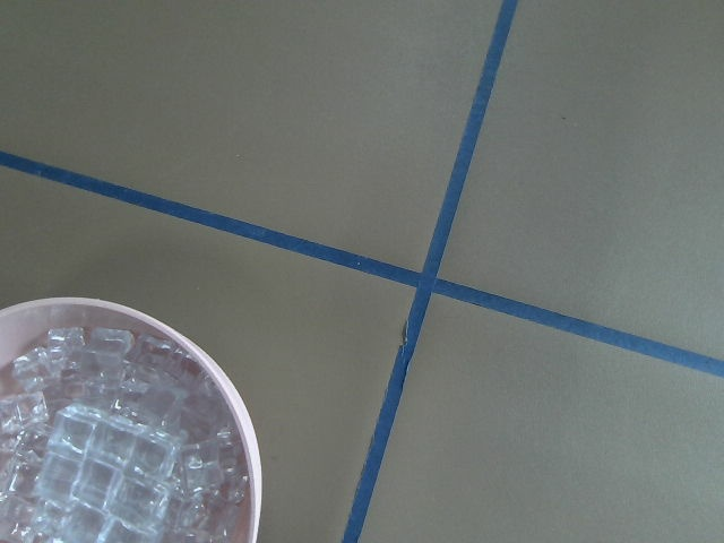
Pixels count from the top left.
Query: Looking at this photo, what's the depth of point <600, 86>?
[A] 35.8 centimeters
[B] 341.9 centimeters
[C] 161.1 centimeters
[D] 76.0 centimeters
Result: A
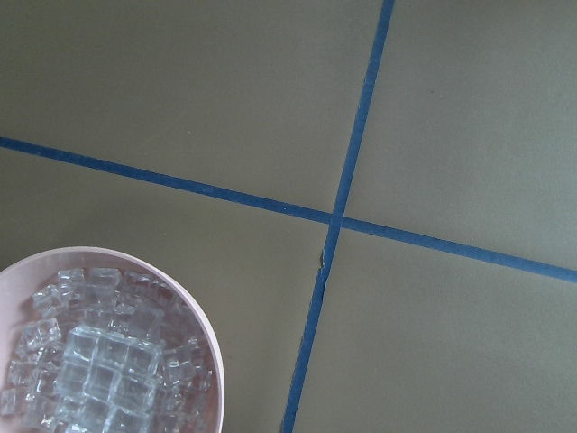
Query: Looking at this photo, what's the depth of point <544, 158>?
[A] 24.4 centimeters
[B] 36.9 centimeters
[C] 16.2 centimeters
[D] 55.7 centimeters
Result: B
